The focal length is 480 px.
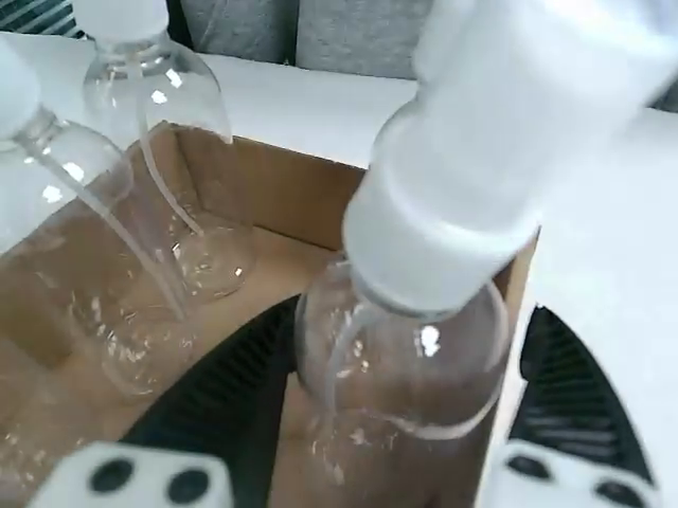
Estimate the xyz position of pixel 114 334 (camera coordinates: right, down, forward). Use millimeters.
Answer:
(-95, 33, 195)

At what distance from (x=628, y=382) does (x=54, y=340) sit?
22.1 cm

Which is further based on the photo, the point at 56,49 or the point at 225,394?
the point at 56,49

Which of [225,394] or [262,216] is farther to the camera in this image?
[262,216]

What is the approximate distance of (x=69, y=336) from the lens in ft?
0.606

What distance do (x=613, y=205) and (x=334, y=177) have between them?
0.161 metres

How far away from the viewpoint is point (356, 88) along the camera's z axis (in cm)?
33.2

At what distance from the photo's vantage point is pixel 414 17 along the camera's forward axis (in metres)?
0.290

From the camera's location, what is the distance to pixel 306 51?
0.329 meters

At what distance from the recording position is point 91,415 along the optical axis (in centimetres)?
17.5

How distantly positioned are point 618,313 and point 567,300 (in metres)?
0.021

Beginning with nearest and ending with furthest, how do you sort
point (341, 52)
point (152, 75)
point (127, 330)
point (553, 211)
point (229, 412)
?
point (229, 412), point (152, 75), point (127, 330), point (553, 211), point (341, 52)

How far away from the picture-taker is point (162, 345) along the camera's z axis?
0.633 feet

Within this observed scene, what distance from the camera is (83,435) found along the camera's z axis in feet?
0.554

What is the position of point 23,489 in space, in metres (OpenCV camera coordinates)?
(-0.107, 0.077, 0.156)

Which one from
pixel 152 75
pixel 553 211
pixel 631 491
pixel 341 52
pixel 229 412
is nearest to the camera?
pixel 631 491

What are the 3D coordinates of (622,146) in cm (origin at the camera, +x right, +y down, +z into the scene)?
(16.7, -6.6, 29.3)

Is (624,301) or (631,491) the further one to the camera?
(624,301)

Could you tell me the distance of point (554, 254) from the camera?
0.769ft

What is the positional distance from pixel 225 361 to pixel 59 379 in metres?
0.118

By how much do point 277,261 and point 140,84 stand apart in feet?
0.334

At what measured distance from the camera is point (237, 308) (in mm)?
209

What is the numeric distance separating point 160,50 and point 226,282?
101mm
